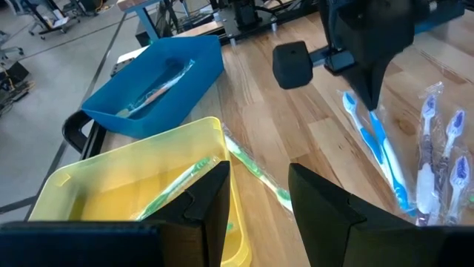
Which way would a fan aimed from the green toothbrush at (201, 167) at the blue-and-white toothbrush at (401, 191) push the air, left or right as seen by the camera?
Right
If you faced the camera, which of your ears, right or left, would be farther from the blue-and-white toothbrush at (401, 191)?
Right
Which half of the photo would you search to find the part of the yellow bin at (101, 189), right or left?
Left
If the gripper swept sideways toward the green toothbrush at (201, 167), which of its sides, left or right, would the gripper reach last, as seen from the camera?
Left
